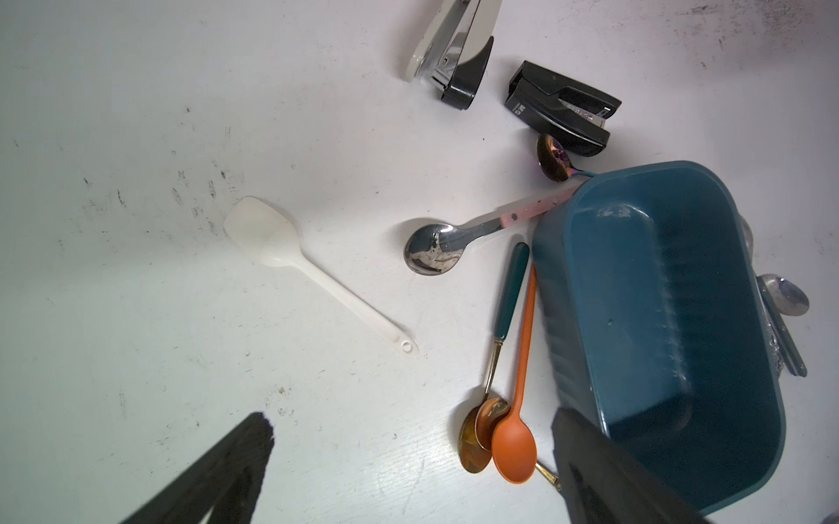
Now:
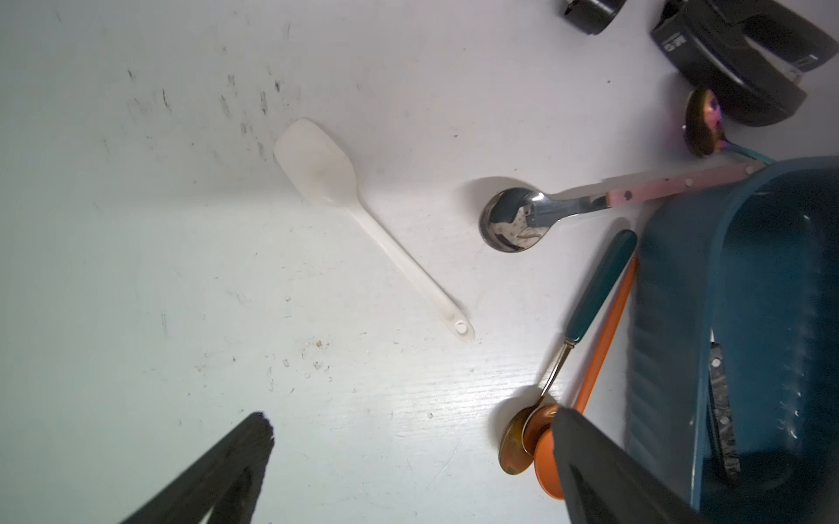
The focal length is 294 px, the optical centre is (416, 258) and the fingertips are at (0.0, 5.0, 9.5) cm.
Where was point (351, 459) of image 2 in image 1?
[325, 500]
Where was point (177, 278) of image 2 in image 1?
[134, 355]
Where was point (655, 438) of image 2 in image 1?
[582, 408]
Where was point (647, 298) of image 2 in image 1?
[546, 291]
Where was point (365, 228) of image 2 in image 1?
[312, 277]
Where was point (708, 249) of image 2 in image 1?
[566, 244]
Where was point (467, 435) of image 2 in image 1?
[431, 447]
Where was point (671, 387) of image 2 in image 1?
[575, 357]
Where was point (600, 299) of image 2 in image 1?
[513, 300]
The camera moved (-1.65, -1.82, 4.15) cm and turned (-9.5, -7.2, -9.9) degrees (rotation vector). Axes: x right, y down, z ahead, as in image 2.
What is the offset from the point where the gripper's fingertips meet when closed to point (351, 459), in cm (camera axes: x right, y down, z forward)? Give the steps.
Match in image 1: (325, 500)
Lens distortion: small
With the camera's turn undone = (325, 500) rotated by (9.5, 7.2, 9.9) degrees = (341, 408)
Parallax in y = 408 − 459 = -51 px
Pixels from centre = 408 − 258 = 150 px
Depth = (focal length × move down − pixels from centre × move ahead) ÷ parallax = (294 × (-1.82) − 150 × 4.15) ÷ (-51) = (-535.08 − 622.5) ÷ (-51) = -1157.58 ÷ (-51) = 22.7 cm
Right of the camera ≈ -5.0 cm
Down from the camera ≈ 14.5 cm
Offset = (right, down, depth) − fingertips = (-5.0, 14.5, 22.7) − (0.0, 5.0, 9.5) = (-5.0, 9.5, 13.2) cm
Between the fingers? no
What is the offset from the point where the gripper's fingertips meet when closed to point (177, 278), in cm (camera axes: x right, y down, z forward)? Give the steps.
Match in image 1: (134, 355)
Lens distortion: small, but non-square pixels can throw off triangulation
Depth ≈ 20.4 cm
Right of the camera = (x − centre x) × depth ÷ focal length = (177 − 416) × 20.4 ÷ 294 = -16.6 cm
Down from the camera = (y − centre y) × depth ÷ focal length = (278 − 258) × 20.4 ÷ 294 = 1.4 cm
Offset = (right, down, depth) − fingertips = (-16.6, 1.4, 20.4) − (0.0, 5.0, 9.5) = (-16.6, -3.6, 10.9) cm
Between the fingers? no
